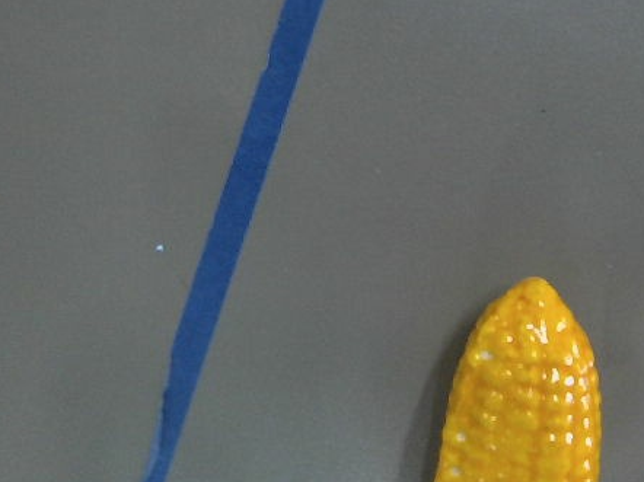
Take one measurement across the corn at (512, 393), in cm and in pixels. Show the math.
Physical size ≈ 3.6 cm
Edge pixels: (450, 393), (598, 393)
Size in the image = 598 − 450 = 148 px
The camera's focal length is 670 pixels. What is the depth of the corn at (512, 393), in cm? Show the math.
Distance from the camera = focal length × physical size / size in the image = 670 × 3.6 / 148 = 16.3 cm
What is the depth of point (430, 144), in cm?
18.5
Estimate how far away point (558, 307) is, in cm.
16.6
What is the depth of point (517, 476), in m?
0.16
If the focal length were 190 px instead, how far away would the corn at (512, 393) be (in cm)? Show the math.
Distance from the camera = focal length × physical size / size in the image = 190 × 3.6 / 148 = 4.6 cm
